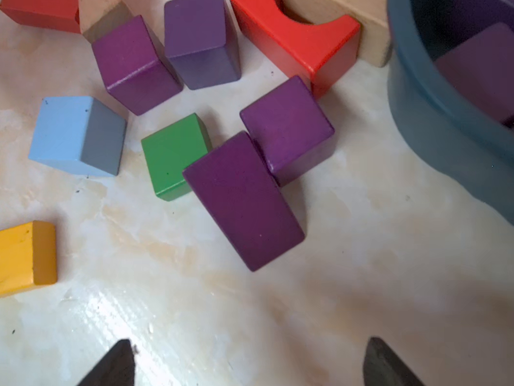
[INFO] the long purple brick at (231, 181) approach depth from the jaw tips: 5.2 centimeters.
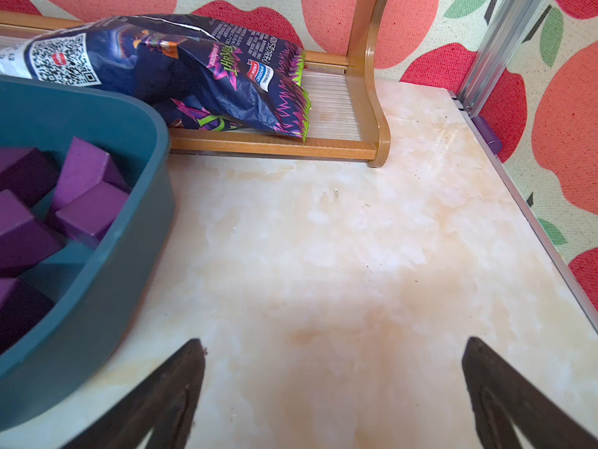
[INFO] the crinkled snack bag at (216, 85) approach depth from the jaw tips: 14.3 centimeters.
